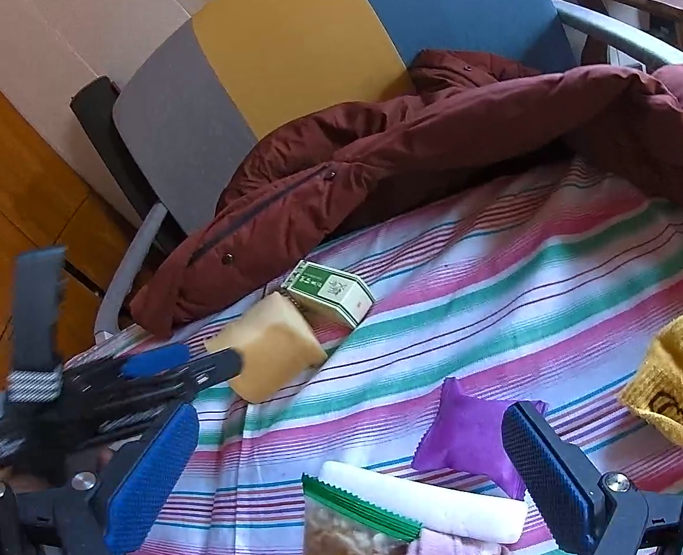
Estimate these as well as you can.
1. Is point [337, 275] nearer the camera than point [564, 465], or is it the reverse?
point [564, 465]
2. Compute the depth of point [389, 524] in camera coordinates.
125 millimeters
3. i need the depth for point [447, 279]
260 millimeters
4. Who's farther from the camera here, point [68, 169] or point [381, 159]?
point [68, 169]
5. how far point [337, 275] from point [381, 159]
104 millimeters
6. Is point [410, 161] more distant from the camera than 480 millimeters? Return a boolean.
false
